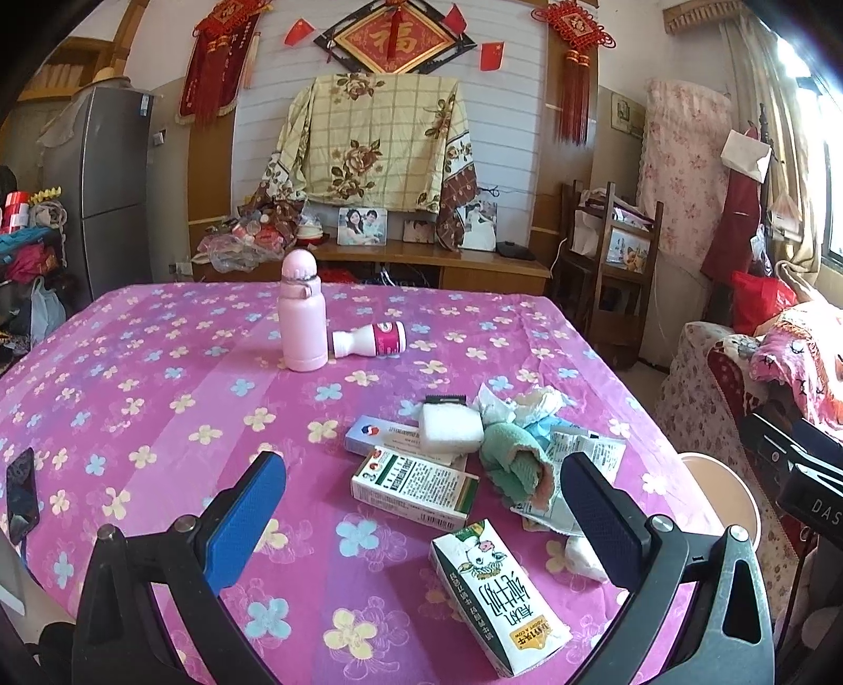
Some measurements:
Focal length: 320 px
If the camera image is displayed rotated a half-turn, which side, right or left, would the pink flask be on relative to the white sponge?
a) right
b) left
a
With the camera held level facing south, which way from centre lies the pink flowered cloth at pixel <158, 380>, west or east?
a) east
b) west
a
